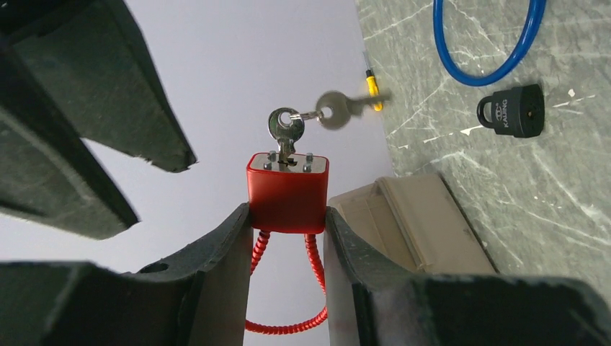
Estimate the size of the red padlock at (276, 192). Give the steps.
Physical size ≈ 3.2 cm
Edge pixels: (248, 191), (326, 194)
Apparent size = sqrt((326 - 248)^2 + (194 - 191)^2) = 78 px
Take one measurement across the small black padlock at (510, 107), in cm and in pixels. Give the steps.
Physical size ≈ 5.0 cm
Edge pixels: (510, 89), (510, 134)
Apparent size = 134 - 89 = 45 px
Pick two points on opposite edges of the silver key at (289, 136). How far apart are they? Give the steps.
Physical size ≈ 1.2 cm
Edge pixels: (271, 136), (301, 136)
Apparent size = 301 - 271 = 30 px
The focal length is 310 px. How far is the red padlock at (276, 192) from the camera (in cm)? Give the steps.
Depth = focal length * physical size / apparent size = 310 * 3.2 / 78 = 12.7 cm
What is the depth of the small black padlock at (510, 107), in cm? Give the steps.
Depth = focal length * physical size / apparent size = 310 * 5.0 / 45 = 34.4 cm
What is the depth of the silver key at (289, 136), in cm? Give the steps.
Depth = focal length * physical size / apparent size = 310 * 1.2 / 30 = 12.4 cm
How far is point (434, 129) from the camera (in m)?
0.547
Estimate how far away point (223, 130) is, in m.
0.696
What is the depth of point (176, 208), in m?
0.669
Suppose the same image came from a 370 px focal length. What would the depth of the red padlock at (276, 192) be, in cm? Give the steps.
Depth = focal length * physical size / apparent size = 370 * 3.2 / 78 = 15.2 cm
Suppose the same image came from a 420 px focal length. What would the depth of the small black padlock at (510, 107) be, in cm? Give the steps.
Depth = focal length * physical size / apparent size = 420 * 5.0 / 45 = 46.7 cm
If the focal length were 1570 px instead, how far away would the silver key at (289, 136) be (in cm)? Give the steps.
Depth = focal length * physical size / apparent size = 1570 * 1.2 / 30 = 62.8 cm
